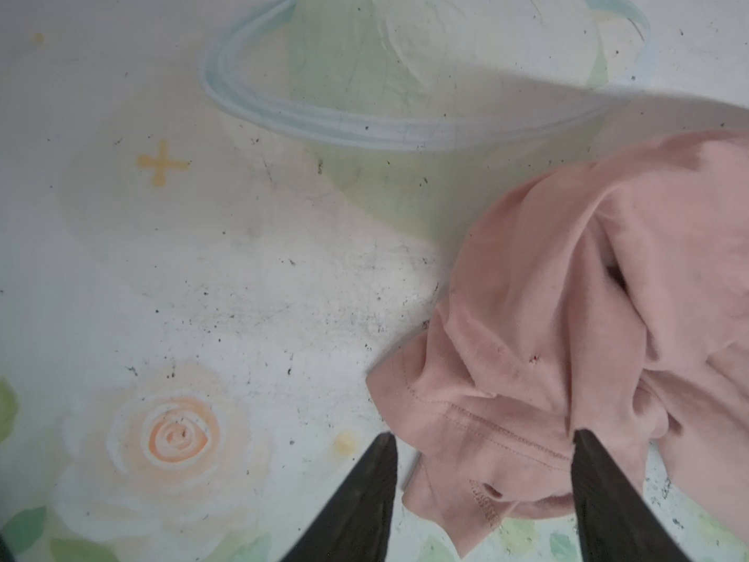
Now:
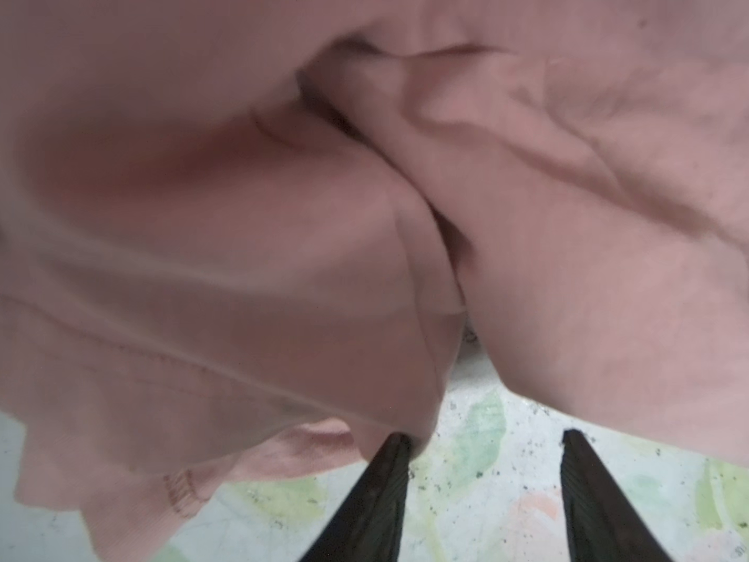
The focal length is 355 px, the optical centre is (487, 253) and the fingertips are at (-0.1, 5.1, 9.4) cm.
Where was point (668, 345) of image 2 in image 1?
out of view
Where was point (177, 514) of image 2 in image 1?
[490, 527]
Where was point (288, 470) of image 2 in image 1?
[532, 514]
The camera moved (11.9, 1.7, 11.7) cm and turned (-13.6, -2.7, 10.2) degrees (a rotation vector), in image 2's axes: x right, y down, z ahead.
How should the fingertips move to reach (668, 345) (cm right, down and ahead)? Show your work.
In image 1: out of view, so can't triangulate
Depth by eye ≈ 8.6 cm
Right of the camera = (x - centre x) * depth / focal length = (668 - 487) * 8.6 / 355 = 4.4 cm
Down from the camera = (y - centre y) * depth / focal length = (345 - 253) * 8.6 / 355 = 2.2 cm
Offset = (right, down, depth) - fingertips = (4.4, 2.2, 8.6) - (-0.1, 5.1, 9.4) = (4.5, -2.9, -0.8) cm
Is that point where the fingertips would close? no
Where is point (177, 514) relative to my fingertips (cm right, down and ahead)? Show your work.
In image 1: (490, 527)
Lens distortion: small
With the camera's turn undone = (490, 527) rotated by (13.6, 2.7, -10.2) degrees = (541, 407)
Disparity in x = 541 - 177 = 364 px
Pixels from centre = 541 - 487 = 54 px
Depth = (focal length * move right - pixels from centre * move ahead) / disparity = (355 * 11.9 - 54 * 11.7) / 364 = (4224.5 - 631.8) / 364 = 3592.7 / 364 = 9.9 cm
Right of the camera ≈ -8.6 cm
Down from the camera ≈ 6.8 cm
Offset = (right, down, depth) - fingertips = (-8.6, 6.8, 9.9) - (-0.1, 5.1, 9.4) = (-8.5, 1.7, 0.5) cm
Is that point where the fingertips would close? no
